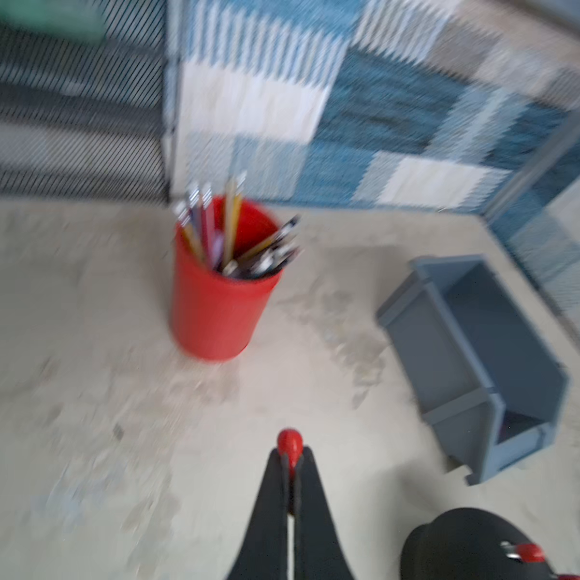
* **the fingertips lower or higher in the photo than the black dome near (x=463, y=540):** higher
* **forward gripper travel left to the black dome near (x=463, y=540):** 9.6 centimetres
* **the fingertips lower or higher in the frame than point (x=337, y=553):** higher
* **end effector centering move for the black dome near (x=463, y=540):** right 15.0 centimetres, then down 23.1 centimetres
